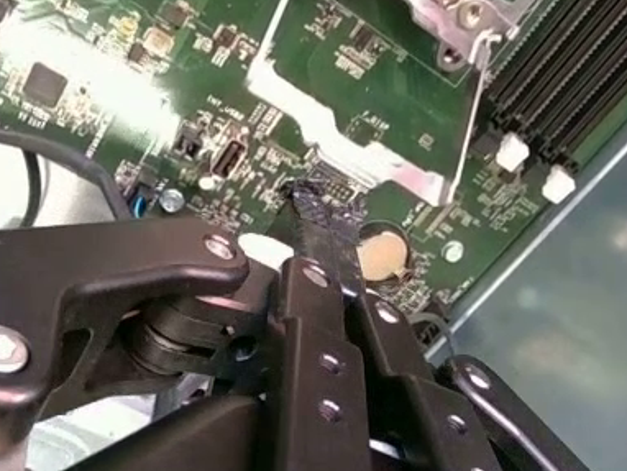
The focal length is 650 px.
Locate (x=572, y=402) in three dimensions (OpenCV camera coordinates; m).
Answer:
(0.072, 0.047, 0.186)

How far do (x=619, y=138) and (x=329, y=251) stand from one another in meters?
0.13

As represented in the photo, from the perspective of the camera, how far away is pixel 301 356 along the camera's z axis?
0.298ft

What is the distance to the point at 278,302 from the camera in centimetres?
11.1

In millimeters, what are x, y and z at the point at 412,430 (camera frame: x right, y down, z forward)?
(14, 28, 93)

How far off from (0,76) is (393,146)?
124mm

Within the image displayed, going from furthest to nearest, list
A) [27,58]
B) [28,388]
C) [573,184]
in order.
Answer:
[573,184]
[27,58]
[28,388]

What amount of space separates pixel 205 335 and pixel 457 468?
48 millimetres

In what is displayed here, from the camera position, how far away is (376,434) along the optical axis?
0.335ft

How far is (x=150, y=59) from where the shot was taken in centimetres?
19.7

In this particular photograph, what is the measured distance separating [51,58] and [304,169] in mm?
86

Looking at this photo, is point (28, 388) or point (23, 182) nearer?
point (28, 388)

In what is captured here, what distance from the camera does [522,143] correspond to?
0.21 m

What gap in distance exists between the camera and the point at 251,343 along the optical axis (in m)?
0.12

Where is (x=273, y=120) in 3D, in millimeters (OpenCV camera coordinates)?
(-13, -36, 210)

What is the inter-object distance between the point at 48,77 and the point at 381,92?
0.10 metres

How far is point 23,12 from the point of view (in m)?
0.19

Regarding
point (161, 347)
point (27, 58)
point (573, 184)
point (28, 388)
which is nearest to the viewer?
point (28, 388)

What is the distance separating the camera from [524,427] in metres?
0.11

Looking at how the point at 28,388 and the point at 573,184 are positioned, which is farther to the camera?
the point at 573,184

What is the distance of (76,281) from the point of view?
3.33 inches

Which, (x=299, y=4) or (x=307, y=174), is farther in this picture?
(x=307, y=174)

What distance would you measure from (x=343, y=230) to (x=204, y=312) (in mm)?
55
